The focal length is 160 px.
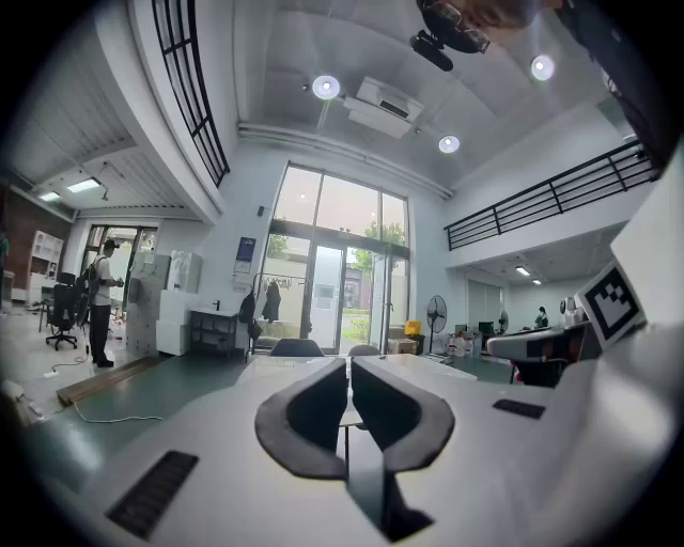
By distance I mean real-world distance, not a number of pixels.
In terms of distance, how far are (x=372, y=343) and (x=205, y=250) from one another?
3.813m

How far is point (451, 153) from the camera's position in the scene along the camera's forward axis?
3.308m

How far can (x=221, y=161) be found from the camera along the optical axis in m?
2.344

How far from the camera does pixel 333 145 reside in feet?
10.550

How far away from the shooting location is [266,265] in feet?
9.896

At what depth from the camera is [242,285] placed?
2540 millimetres

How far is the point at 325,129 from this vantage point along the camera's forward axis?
326.4 cm

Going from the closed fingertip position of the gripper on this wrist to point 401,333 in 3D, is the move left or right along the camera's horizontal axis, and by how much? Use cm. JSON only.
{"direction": "right", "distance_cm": 118.7}

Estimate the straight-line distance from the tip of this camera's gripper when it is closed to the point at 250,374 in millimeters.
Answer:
792

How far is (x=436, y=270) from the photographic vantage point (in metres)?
3.919

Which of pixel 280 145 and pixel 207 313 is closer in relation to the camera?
pixel 207 313

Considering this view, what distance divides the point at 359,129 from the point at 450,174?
2998 mm

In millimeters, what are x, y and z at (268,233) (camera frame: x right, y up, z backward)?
(-1574, 876, -3066)

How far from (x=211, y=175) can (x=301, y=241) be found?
224.5 cm

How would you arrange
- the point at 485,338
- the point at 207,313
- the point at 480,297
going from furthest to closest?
the point at 480,297
the point at 485,338
the point at 207,313

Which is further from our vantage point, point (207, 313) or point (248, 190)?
point (248, 190)

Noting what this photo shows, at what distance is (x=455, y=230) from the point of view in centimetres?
396.4

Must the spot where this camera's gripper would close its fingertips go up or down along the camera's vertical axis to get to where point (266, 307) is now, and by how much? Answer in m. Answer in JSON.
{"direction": "down", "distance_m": 0.466}

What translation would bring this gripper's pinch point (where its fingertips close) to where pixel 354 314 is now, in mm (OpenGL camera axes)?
(186, -801, -3368)

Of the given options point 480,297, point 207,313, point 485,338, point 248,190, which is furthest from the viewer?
point 480,297

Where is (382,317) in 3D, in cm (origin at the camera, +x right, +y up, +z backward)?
(71.1, -81.7, -303.3)

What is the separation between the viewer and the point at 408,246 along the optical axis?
4056mm

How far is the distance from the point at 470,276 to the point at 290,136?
635.9 centimetres

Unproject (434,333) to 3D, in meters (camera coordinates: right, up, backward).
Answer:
(2.061, -1.346, -3.342)

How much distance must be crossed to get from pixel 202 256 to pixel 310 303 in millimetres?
2248

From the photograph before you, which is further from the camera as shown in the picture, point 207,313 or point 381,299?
point 381,299

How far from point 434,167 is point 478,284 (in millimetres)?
4035
